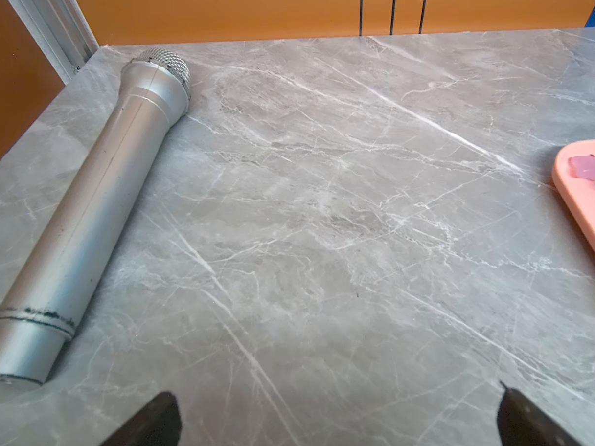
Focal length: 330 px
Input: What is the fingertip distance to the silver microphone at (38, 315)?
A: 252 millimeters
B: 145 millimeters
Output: B
